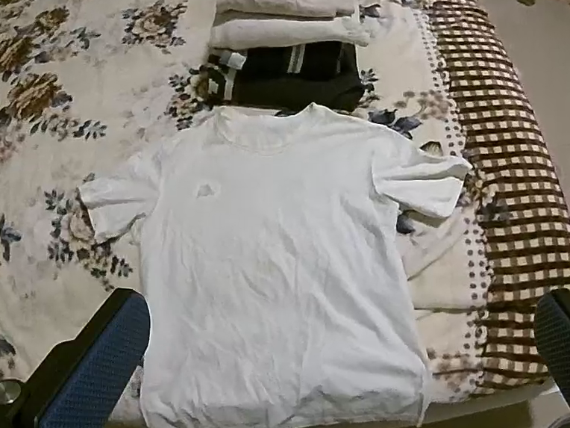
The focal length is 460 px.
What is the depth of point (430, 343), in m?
0.639
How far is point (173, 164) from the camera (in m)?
0.798
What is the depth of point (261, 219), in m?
0.732
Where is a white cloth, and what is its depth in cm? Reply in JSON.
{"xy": [276, 291], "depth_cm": 67.1}
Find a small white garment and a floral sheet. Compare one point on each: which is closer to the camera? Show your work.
Small white garment: pixel (234, 31), depth ≈ 76.6 cm
Floral sheet: pixel (60, 69), depth ≈ 92.9 cm
Comparison: 76.6 < 92.9
Answer: small white garment
